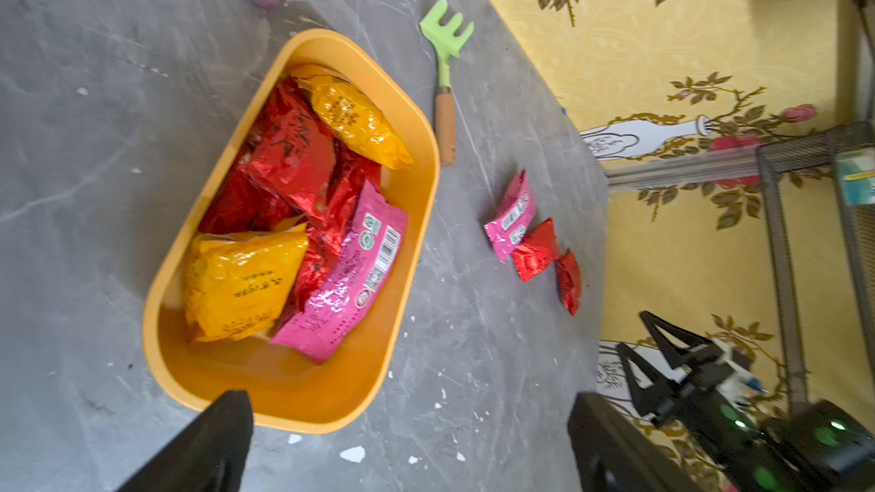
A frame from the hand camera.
With 10 centimetres more along my pointing direction, would I still be short of the pink bag at x=316, y=329? Format: JSON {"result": true}
Is the pink bag at x=316, y=329 on the gripper's right or left side? Format: JSON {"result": "left"}
